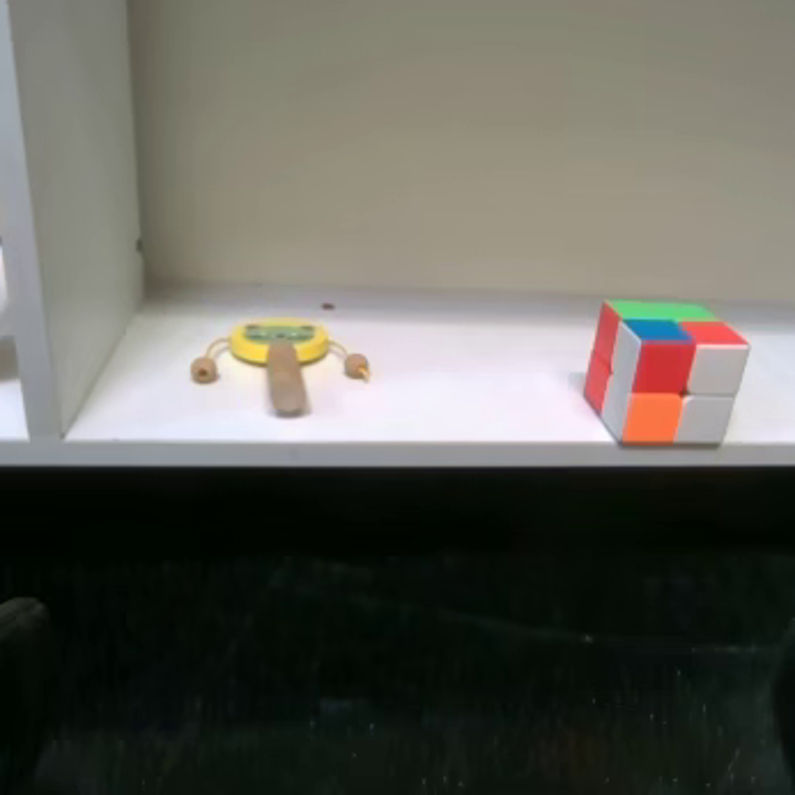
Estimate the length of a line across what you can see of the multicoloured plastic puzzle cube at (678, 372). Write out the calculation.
Physical size ≈ 6.8 cm
Edges: (589, 372), (743, 372)
Size in the image = 743 − 589 = 154 px
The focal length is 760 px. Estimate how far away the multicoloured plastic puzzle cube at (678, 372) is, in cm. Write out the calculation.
Distance = focal length × physical size / size in the image = 760 × 6.8 / 154 = 33.6 cm
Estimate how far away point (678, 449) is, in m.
0.333
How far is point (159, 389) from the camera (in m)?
0.347
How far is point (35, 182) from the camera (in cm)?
27.5
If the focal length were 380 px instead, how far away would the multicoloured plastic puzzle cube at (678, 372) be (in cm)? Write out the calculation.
Distance = focal length × physical size / size in the image = 380 × 6.8 / 154 = 16.8 cm
